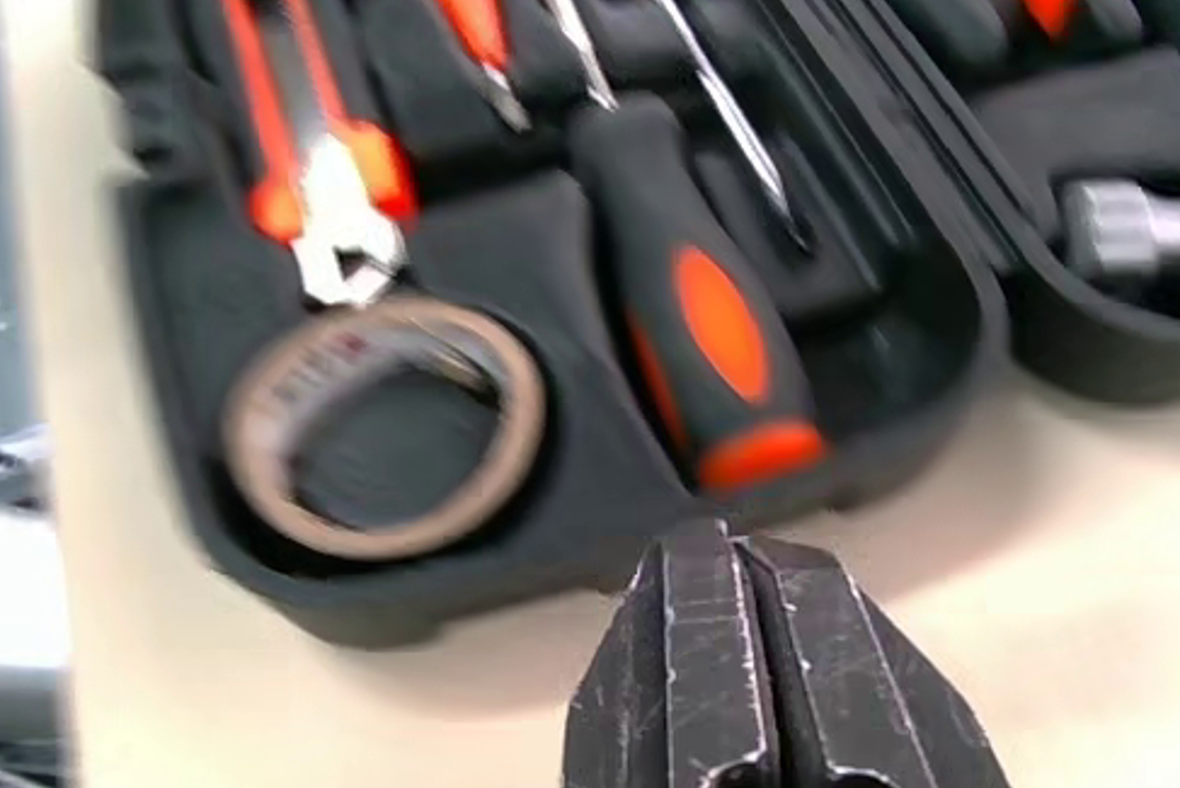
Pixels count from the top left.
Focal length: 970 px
- Say the black-and-orange-handled screwdriver seen at column 328, row 183 is blown rightward. Does it drift toward the edge or the middle of the image?
- The middle.
- Turn this picture through a full turn: is the black-and-orange-handled screwdriver seen at column 328, row 183 then on the left or right of it?
- Left.
